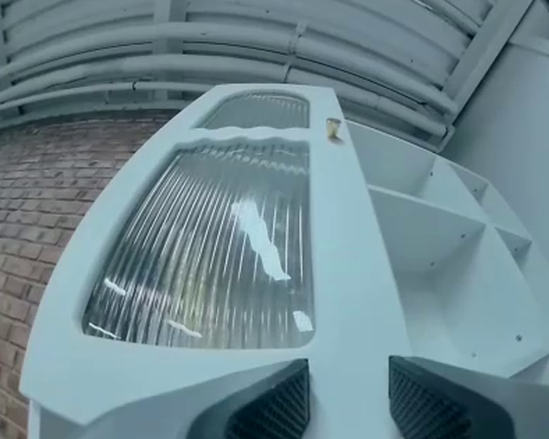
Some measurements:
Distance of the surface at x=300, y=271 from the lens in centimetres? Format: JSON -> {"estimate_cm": 13.3}
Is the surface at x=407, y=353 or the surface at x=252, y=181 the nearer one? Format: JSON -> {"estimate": "surface at x=407, y=353"}
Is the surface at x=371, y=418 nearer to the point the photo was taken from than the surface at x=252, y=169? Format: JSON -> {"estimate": true}
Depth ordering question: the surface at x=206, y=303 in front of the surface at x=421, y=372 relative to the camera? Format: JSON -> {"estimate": false}
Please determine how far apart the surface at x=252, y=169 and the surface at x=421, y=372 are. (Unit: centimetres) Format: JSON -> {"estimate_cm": 20.2}
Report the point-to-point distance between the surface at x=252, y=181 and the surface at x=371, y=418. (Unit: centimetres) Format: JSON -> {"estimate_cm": 19.3}
